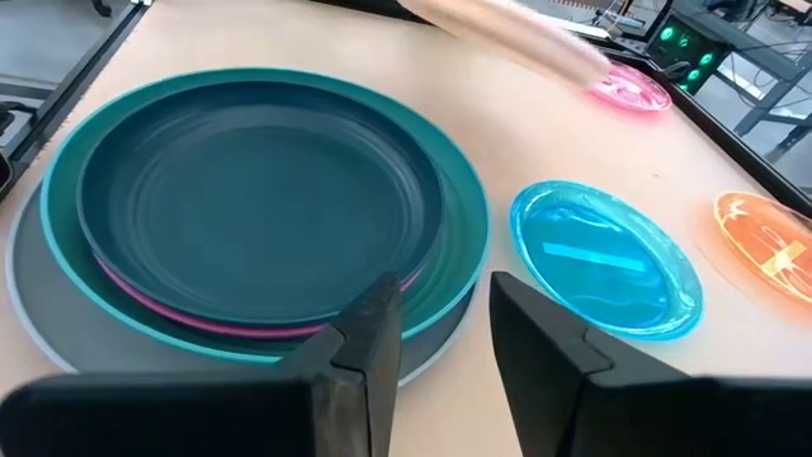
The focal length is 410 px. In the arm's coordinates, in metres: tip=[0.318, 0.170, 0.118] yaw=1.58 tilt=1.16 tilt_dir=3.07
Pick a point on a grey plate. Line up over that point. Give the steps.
Grey plate: at (26, 279)
Going straight down, the gripper lands at: (377, 455)
Offset right in the image ≈ -0.175 m
Offset up in the image ≈ 0.057 m
Image right, in the arm's axes = (cos(yaw), sin(yaw)) = (cos(1.58), sin(1.58)) = (-0.009, 1.000)
Image up, in the arm's axes = (-sin(yaw), cos(yaw)) = (-1.000, -0.009)
Move = offset right × image right + offset up × image up = -0.175 × (-0.009, 1.000) + 0.057 × (-1.000, -0.009) = (-0.055, -0.176) m
Goal = tip + move = (0.318, 0.170) + (-0.055, -0.176) = (0.263, -0.006) m
Length of the move = √((-0.055)² + (-0.176)²) = 0.184 m
Lined up already (within 0.02 m)? 0.184 ≥ 0.02, so no
